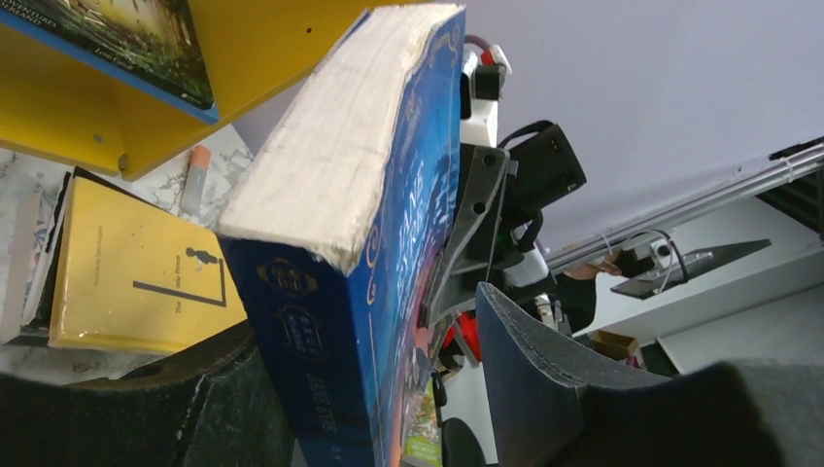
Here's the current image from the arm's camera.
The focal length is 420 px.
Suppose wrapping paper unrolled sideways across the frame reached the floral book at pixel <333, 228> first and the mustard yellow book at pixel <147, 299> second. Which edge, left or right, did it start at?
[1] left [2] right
2
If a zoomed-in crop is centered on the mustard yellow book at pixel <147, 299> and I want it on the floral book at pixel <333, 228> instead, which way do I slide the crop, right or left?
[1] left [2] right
2
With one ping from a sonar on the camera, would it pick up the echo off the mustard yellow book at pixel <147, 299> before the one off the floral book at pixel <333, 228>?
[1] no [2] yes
1
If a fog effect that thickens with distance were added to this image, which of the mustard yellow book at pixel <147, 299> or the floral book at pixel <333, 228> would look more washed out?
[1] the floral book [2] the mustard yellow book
2
